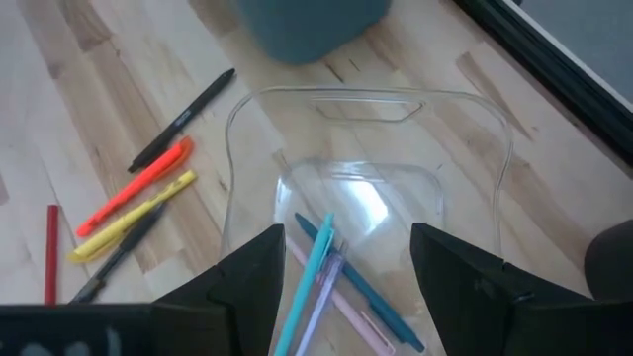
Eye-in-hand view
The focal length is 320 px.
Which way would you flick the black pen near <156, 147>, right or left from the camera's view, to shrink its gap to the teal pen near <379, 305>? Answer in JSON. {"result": "right"}
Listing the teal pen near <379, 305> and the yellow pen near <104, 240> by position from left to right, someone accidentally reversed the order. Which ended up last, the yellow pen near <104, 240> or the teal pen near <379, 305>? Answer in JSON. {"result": "the yellow pen"}
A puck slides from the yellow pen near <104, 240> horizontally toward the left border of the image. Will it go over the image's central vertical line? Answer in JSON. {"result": "no"}
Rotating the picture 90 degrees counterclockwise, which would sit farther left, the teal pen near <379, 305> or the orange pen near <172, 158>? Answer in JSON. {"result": "the orange pen"}
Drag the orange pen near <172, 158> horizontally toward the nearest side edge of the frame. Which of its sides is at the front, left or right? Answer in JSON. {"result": "left"}
